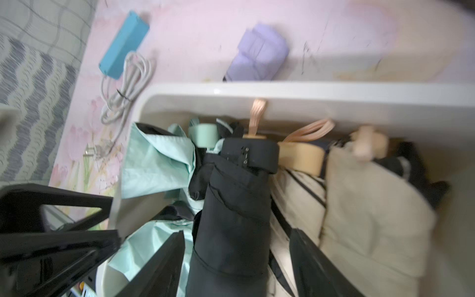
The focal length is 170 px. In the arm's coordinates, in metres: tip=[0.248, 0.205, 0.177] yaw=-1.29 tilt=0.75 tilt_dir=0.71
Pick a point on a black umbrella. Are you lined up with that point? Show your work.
Black umbrella: pixel (231, 218)
Spot straight below the gripper: (244, 233)
Gap right in the picture ≈ -0.008 m
Gap up in the picture ≈ 0.008 m
Picture right, in the arm's axes = (cos(yaw), sin(yaw)) = (cos(-1.29), sin(-1.29)) = (0.277, -0.961)
Picture up, in the arm's axes = (-sin(yaw), cos(yaw)) = (0.961, 0.277)
Move = gap right × picture right + gap up × picture up = -0.008 × (0.277, -0.961) + 0.008 × (0.961, 0.277) = (0.005, 0.010) m
New position = tip + move = (0.248, 0.205) + (0.005, 0.010) = (0.253, 0.215) m
Length of the move = √(0.005² + 0.010²) = 0.011 m
Lined up (within 0.02 m)? 0.011 < 0.02, so yes
